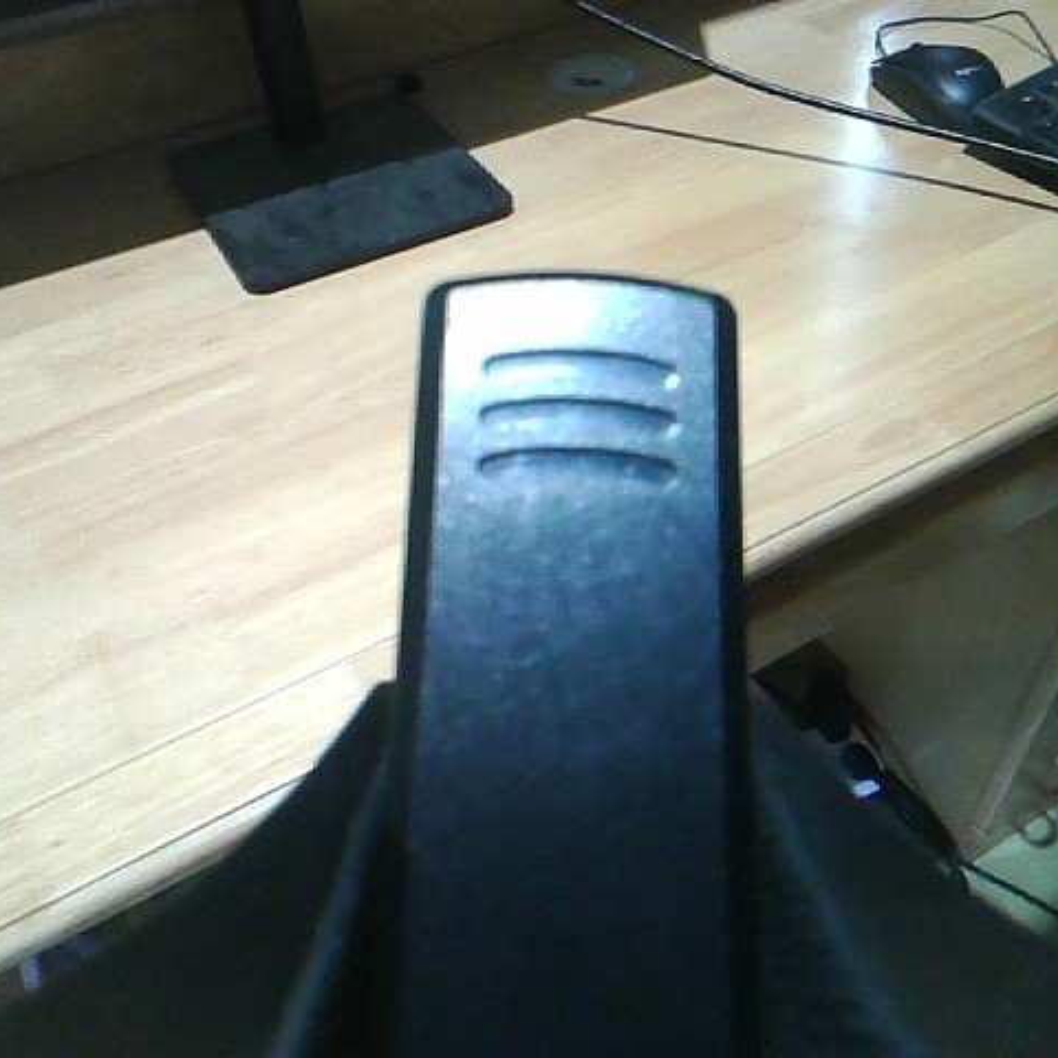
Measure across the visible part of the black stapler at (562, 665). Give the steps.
True span ≈ 3.1 cm
Endpoints: (397, 665), (743, 665)
Span in pixels = 743 − 397 = 346 px
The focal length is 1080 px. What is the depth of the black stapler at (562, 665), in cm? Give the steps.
Distance from the camera = focal length × true span / span in pixels = 1080 × 3.1 / 346 = 9.7 cm
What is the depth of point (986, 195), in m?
0.67
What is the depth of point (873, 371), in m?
0.55
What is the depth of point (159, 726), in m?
0.41
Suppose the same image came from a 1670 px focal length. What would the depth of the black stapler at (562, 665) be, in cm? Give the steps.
Distance from the camera = focal length × true span / span in pixels = 1670 × 3.1 / 346 = 15.0 cm
